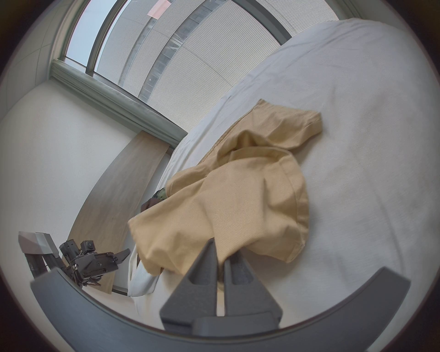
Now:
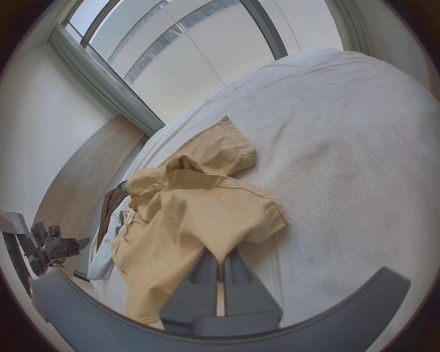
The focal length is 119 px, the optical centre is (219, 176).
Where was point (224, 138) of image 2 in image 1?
[276, 113]
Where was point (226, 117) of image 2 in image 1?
[261, 100]
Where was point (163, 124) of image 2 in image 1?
[186, 132]
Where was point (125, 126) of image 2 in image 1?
[150, 141]
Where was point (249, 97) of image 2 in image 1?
[276, 78]
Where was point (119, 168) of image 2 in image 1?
[150, 181]
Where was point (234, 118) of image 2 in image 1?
[270, 98]
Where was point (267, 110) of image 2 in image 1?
[304, 82]
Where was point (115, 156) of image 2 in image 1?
[145, 170]
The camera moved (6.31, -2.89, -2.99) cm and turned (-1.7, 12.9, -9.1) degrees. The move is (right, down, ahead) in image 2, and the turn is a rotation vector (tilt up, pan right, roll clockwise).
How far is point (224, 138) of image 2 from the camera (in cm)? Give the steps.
Same point in image 1: (276, 113)
Lens distortion: too large to triangulate
Depth ≈ 22.8 cm
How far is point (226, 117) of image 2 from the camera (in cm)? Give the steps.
Same point in image 1: (261, 100)
Lens distortion: too large to triangulate
Depth ≈ 32.7 cm
